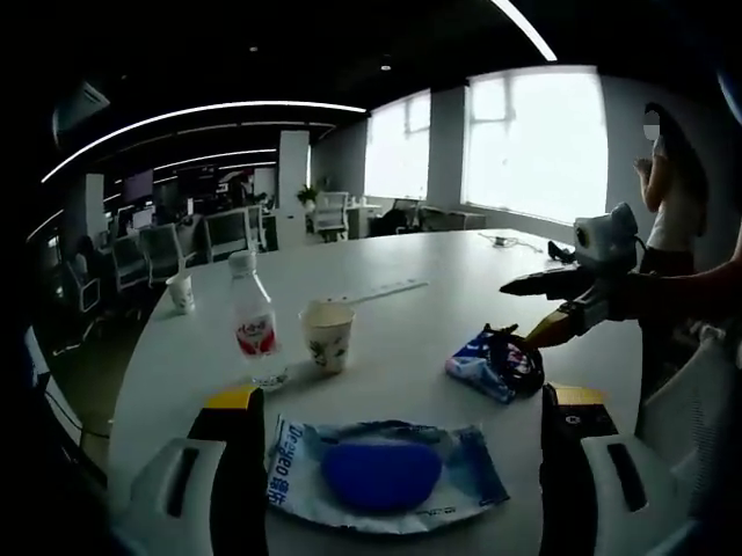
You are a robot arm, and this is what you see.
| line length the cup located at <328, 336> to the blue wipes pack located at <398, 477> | 18 cm |
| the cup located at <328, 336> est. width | 6 cm |
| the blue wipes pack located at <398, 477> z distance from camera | 17 cm |
